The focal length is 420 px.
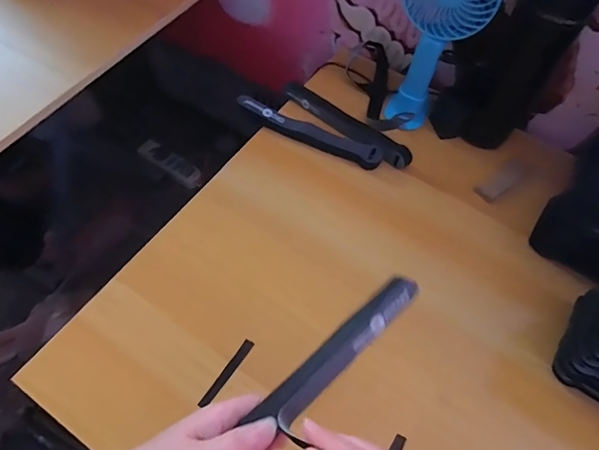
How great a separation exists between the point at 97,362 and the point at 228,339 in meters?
0.126

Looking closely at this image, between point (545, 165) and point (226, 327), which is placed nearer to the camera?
point (226, 327)

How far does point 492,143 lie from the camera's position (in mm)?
591

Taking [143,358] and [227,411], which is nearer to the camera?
[227,411]

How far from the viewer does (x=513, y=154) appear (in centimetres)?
59.7

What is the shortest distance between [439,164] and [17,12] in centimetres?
67.8

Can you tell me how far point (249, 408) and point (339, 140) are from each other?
35.6cm

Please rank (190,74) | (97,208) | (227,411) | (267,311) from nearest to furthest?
(227,411) < (267,311) < (97,208) < (190,74)

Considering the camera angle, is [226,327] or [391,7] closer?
[226,327]

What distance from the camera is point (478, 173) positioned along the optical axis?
56.8cm

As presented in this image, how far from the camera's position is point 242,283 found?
0.471m

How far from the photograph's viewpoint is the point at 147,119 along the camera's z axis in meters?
1.129

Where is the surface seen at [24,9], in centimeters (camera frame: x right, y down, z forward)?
(-42.7, -33.5, 65.4)

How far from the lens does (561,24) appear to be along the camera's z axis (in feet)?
1.516

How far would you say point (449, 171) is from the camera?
0.564 metres

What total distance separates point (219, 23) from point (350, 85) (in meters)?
0.558

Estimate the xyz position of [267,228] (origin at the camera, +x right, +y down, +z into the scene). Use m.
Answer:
(-0.038, 0.004, 0.495)

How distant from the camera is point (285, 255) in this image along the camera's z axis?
0.491 meters

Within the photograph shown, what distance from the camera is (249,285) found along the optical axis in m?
0.471

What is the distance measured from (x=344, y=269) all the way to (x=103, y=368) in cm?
27.5

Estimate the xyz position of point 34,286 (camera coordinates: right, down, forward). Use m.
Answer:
(-0.642, 0.149, 1.018)

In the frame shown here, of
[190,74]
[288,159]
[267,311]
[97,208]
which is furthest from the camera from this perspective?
[190,74]

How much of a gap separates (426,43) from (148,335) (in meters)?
0.469
